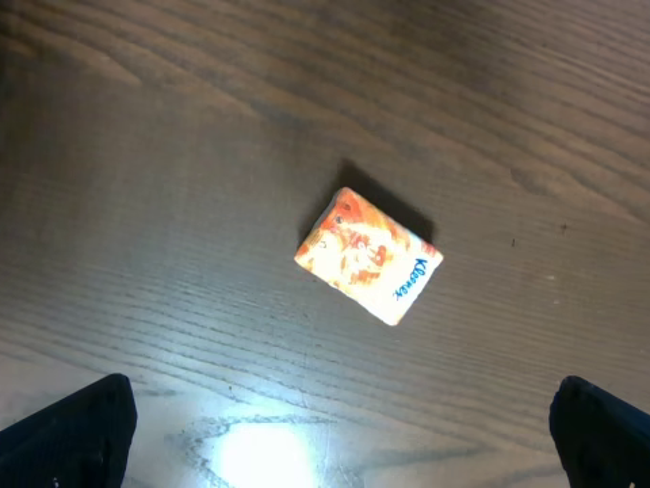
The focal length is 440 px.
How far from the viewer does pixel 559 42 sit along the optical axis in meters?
0.284

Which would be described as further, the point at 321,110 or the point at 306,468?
the point at 306,468

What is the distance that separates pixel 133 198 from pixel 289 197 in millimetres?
95

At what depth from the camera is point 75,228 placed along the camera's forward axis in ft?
0.891

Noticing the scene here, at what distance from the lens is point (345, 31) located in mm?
273

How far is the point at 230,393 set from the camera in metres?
0.288

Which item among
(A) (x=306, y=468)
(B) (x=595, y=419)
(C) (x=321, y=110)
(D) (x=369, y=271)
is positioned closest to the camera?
(B) (x=595, y=419)

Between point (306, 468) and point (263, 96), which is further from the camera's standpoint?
point (306, 468)

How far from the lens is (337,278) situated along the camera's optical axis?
259 mm

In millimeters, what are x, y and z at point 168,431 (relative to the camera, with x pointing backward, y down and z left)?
(-287, 122, 101)

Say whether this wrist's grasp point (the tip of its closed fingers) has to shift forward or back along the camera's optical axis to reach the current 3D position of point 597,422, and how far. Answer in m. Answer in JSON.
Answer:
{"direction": "back", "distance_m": 0.018}

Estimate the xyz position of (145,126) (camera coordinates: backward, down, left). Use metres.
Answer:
(-0.270, -0.071, 0.108)

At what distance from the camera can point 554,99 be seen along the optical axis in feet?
0.943

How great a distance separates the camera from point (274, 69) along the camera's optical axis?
27.2 centimetres

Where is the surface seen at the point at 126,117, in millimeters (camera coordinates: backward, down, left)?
(-268, -76, 119)

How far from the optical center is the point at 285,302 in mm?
286

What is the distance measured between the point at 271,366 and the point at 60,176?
174 millimetres

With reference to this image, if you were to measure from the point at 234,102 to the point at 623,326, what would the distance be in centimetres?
30.9

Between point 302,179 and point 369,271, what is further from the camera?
point 302,179

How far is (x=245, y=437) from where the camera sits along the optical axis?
0.957 ft

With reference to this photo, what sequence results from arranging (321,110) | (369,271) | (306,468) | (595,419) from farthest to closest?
(306,468) > (321,110) > (369,271) > (595,419)

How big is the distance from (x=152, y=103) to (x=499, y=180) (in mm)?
225

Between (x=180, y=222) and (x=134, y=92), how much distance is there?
0.269ft

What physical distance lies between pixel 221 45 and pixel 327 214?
123mm

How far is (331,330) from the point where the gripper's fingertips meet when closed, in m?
0.196

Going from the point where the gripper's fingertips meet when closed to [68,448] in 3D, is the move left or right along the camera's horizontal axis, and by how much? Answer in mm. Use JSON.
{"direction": "left", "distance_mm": 49}

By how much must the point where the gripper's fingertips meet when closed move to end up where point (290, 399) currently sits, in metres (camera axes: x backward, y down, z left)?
(-0.197, 0.069, 0.025)
